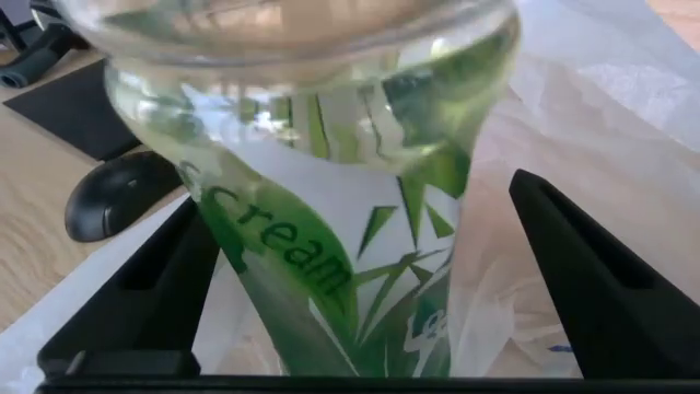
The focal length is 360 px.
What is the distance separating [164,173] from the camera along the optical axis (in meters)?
0.241

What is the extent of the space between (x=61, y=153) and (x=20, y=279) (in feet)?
0.412

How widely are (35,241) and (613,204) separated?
0.336 metres

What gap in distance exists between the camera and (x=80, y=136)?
0.940ft

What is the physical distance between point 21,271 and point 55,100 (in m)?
0.218

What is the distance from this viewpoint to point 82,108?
1.036ft

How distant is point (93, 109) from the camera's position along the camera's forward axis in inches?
12.27

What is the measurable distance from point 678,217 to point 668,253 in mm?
25

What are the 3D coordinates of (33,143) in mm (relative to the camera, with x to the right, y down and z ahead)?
(-262, -46, 293)

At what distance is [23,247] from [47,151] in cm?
11.0

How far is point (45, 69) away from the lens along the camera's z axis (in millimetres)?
425

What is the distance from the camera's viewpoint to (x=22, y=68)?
405mm

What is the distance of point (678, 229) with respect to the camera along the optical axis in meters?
0.186

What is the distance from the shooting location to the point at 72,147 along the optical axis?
0.281 meters

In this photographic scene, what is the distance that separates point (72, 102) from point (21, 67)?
0.515ft

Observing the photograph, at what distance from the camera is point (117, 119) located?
29.6cm

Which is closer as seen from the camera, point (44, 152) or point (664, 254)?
point (664, 254)

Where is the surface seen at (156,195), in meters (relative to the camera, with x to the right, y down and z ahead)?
(-0.125, -0.002, 0.230)

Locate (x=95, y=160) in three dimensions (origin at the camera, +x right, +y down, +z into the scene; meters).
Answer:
(-0.190, -0.029, 0.264)
